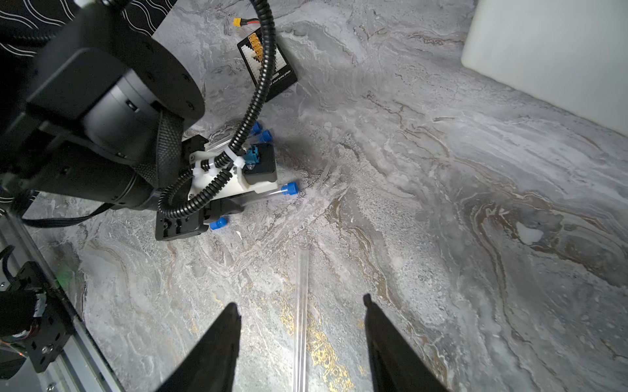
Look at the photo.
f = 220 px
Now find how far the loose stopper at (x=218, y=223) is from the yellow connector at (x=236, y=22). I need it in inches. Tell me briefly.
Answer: Around 15.7 inches.
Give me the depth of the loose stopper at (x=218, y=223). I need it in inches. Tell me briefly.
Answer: Estimated at 12.0 inches.
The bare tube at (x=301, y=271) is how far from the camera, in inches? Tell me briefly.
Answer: The camera is 10.6 inches from the bare tube at (x=301, y=271).
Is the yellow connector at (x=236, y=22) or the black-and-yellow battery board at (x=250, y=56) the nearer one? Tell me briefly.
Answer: The black-and-yellow battery board sits closer.
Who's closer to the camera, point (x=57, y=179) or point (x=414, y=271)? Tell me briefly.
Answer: That's point (x=57, y=179).
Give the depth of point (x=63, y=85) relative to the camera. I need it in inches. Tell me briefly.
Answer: 5.1 inches from the camera.
